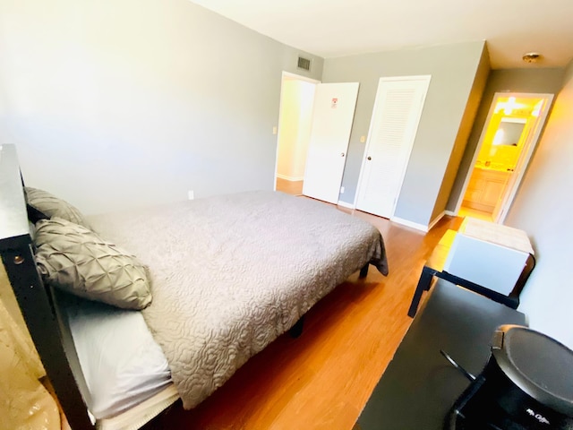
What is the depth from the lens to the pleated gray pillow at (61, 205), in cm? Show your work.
Edge pixels: (25, 195), (89, 227)
Real size parallel to the image plane ≈ 35.7 cm
Size in the image = √((89 − 25)² + (227 − 195)²) = 72 px
Focal length ≈ 240 px
Distance from the camera = focal length × real size / size in the image = 240 × 35.7 / 72 = 119.0 cm
